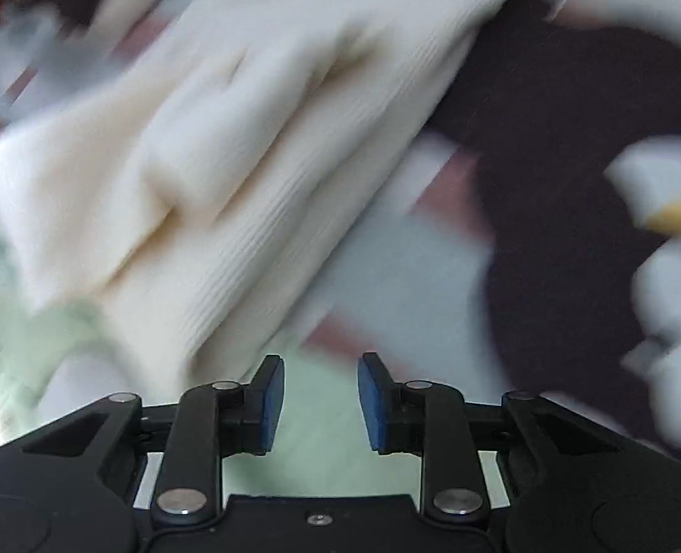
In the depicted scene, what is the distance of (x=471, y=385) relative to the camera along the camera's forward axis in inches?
7.77

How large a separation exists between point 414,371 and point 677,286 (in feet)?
0.446

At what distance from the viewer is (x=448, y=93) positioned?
26.8 centimetres

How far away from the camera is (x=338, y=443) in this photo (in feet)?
0.661

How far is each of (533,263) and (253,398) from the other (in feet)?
0.538

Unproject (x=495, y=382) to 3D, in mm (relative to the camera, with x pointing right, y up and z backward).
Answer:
(68, -47, -194)

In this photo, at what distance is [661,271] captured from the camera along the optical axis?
18.7 cm

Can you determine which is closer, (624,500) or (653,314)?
(624,500)

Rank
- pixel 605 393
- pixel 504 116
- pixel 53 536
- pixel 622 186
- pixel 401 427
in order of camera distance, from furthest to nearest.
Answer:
pixel 504 116 → pixel 622 186 → pixel 605 393 → pixel 401 427 → pixel 53 536

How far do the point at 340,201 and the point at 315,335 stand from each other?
0.068m

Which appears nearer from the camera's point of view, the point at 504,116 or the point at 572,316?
the point at 572,316

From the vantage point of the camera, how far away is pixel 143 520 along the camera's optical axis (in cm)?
5.3

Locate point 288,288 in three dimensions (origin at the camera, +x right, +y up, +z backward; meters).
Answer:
(-0.025, -0.006, -0.223)

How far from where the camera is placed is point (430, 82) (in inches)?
9.83

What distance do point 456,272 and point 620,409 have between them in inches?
4.05

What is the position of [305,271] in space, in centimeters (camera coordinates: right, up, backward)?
(-1.7, 0.2, -22.6)

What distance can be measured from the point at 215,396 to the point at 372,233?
0.169 m

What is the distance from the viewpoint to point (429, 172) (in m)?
0.251

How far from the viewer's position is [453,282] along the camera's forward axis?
0.724 feet

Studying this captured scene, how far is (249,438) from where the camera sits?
0.092m

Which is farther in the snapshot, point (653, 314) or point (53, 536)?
point (653, 314)

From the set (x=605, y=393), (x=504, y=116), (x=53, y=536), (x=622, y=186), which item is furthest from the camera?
(x=504, y=116)

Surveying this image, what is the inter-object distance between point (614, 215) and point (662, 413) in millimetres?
100
